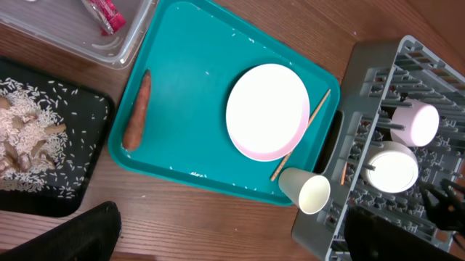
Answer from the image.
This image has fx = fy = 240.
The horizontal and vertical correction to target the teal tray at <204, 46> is 5cm left and 3cm up.
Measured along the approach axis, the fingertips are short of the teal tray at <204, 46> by 35cm.
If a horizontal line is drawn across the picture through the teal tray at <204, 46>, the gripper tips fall below it.
